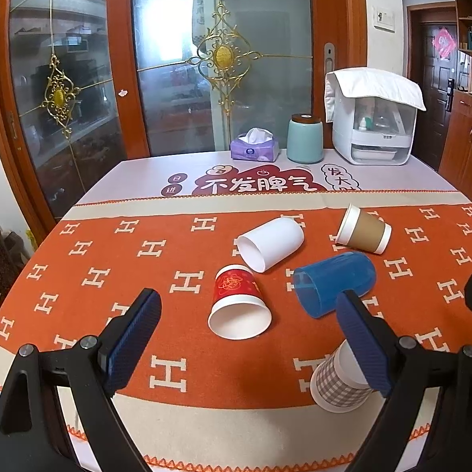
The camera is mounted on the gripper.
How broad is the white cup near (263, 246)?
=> Something like 2.4 inches.
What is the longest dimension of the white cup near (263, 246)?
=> I'd say 4.2 inches.
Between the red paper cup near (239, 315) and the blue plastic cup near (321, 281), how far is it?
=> 4.2 inches
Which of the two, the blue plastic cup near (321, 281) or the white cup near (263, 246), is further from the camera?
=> Probably the white cup.
